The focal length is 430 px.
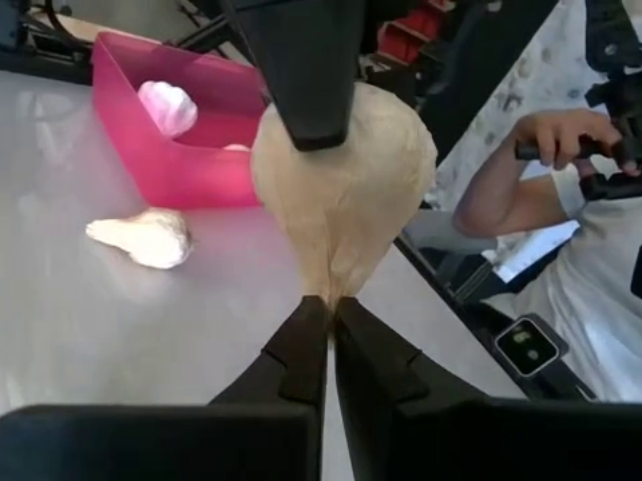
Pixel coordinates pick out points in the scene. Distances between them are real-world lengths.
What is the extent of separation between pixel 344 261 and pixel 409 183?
1.02 inches

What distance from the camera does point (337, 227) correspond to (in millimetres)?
107

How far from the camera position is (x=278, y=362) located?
69 millimetres

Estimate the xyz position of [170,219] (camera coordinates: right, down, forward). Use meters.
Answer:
(-0.101, -0.014, 0.285)

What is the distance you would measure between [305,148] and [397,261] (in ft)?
1.283

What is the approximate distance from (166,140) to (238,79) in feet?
0.786

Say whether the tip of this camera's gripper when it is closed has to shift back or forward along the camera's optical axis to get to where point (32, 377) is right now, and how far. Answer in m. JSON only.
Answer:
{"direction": "forward", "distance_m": 0.093}

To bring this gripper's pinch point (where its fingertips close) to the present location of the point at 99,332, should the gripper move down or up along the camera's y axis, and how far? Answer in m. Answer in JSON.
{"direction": "down", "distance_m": 0.033}

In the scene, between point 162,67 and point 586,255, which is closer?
point 162,67

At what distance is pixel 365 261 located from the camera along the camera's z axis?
11.0 cm

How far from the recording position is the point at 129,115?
341 mm

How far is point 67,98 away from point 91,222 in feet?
0.573

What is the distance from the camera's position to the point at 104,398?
21.4 centimetres

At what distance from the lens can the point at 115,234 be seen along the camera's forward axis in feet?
0.924

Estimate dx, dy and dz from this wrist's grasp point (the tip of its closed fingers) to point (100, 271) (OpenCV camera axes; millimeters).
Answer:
(-145, 0, 161)

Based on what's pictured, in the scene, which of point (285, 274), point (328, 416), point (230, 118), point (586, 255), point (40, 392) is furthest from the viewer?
point (586, 255)

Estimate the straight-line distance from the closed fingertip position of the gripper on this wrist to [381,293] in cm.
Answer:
31.4

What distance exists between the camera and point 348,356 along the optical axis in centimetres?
8.1

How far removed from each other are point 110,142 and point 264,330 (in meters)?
0.224

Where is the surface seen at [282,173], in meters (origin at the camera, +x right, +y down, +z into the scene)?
(-0.010, -0.017, 0.110)

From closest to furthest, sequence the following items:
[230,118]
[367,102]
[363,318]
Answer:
1. [363,318]
2. [367,102]
3. [230,118]

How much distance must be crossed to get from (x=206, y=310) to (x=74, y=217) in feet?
0.377

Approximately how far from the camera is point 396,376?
0.067 metres

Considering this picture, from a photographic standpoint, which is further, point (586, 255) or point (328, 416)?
point (586, 255)

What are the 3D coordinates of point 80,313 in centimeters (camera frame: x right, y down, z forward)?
(-14.0, 4.2, 24.2)

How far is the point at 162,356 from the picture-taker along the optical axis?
0.815 feet

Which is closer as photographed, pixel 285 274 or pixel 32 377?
pixel 32 377
